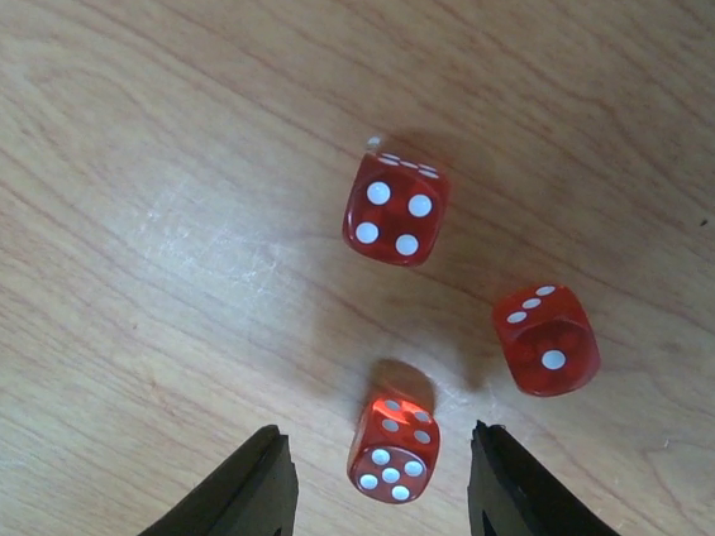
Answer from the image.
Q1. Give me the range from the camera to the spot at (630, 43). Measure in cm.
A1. About 8.2 centimetres.

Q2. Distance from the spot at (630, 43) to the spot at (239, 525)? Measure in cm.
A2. About 10.0 centimetres.

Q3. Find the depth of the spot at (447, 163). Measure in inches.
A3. About 3.6 inches.

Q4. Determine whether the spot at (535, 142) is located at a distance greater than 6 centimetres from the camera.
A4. Yes.

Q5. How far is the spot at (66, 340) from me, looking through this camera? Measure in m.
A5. About 0.115 metres.

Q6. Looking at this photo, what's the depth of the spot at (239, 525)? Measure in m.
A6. About 0.073 metres.

